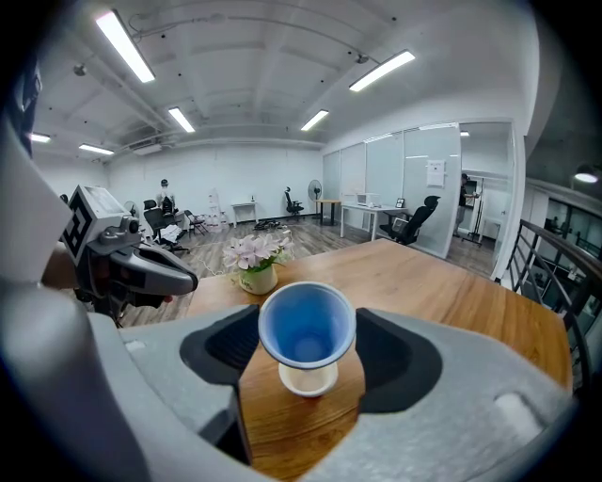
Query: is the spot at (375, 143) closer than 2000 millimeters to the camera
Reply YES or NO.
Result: NO
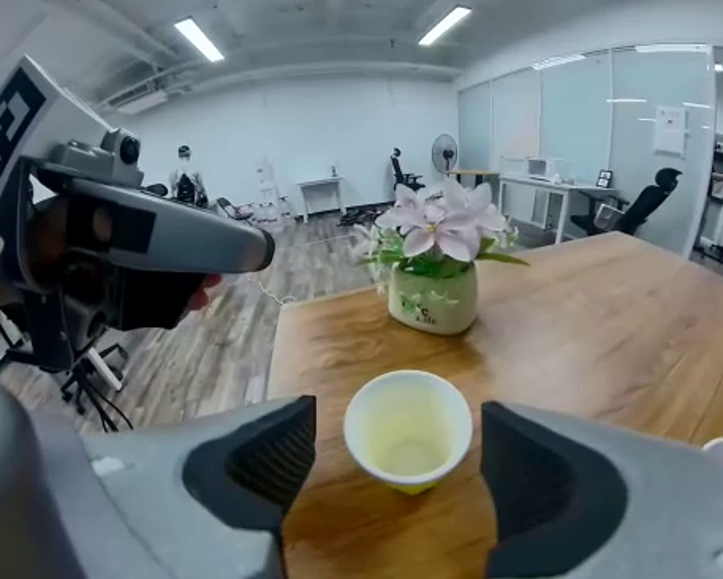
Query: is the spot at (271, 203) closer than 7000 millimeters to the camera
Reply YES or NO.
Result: YES
